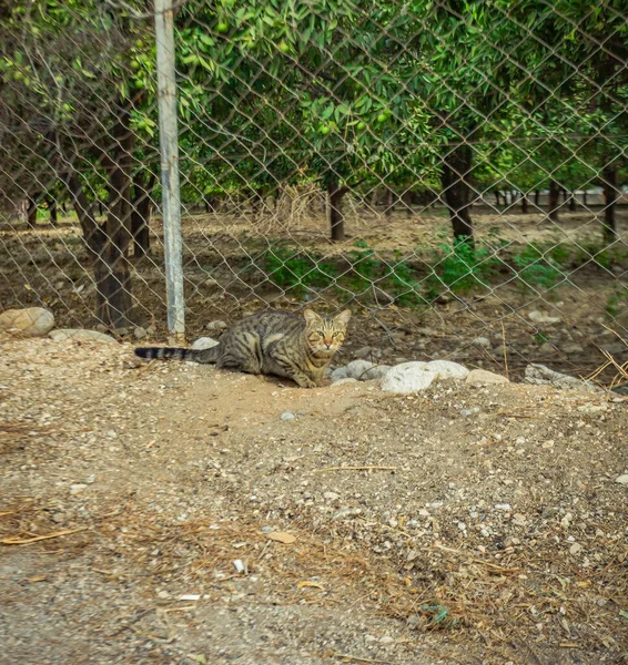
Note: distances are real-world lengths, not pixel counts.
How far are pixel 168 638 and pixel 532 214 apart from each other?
1067 centimetres

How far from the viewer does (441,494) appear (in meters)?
2.76

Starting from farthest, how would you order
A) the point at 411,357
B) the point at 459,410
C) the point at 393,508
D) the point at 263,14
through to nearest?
the point at 411,357 > the point at 263,14 > the point at 459,410 > the point at 393,508

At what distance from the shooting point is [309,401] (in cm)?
372

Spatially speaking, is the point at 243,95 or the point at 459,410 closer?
the point at 459,410

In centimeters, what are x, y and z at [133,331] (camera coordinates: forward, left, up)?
(538, 130, 0)

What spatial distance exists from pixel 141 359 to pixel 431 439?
1942mm

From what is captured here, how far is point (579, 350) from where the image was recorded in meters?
5.57

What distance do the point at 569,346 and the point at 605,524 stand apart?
341 centimetres

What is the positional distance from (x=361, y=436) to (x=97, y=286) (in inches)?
124

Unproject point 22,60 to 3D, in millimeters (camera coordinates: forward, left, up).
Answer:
(4699, 1834, 1716)

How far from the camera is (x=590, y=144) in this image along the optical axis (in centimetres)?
564

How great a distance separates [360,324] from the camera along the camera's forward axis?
6.42 m

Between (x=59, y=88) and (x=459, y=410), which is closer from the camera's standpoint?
(x=459, y=410)

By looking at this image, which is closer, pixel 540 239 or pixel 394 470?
pixel 394 470

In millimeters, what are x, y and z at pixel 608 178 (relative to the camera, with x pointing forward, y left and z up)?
(6770, -2673, 1394)

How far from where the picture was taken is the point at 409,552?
2.45 meters

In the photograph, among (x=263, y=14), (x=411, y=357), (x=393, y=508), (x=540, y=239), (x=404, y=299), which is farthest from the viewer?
(x=540, y=239)

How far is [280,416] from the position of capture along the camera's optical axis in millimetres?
3545

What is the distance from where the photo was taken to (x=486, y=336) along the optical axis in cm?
605

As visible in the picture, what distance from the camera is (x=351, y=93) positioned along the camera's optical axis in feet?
14.2

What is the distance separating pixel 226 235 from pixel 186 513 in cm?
537

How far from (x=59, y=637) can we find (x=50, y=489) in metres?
0.95
